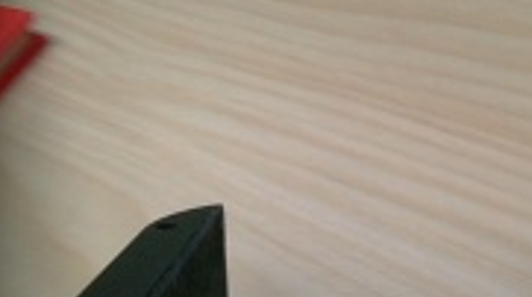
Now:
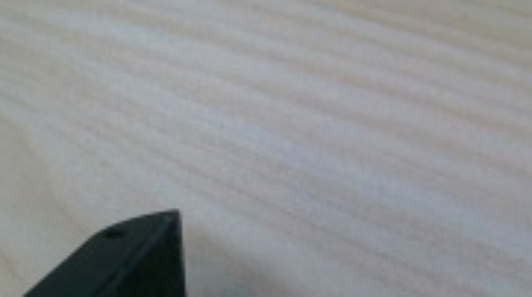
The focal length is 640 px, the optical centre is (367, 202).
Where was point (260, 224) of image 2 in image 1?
[335, 293]
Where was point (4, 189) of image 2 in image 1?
hidden
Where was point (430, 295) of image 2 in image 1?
out of view
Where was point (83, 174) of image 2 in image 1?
hidden
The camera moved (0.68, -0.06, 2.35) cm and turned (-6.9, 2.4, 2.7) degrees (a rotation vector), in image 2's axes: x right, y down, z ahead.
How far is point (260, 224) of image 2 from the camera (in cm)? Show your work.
In image 1: (335, 293)
Lens distortion: small
Without the rotation = (335, 293) rotated by (6.9, -2.4, -2.7) degrees = (311, 218)
Disparity in x = 311 - 260 = 51 px
Pixels from centre = 311 - 367 = -56 px
Depth = (focal length * move right - pixels from centre * move ahead) / disparity = (640 * 0.68 - (-56) * 2.35) / 51 = (435.2 - (-131.6)) / 51 = 566.8 / 51 = 11.1 cm
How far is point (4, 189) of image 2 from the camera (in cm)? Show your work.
In image 1: hidden, so can't triangulate
Estimated depth ~ 11.4 cm
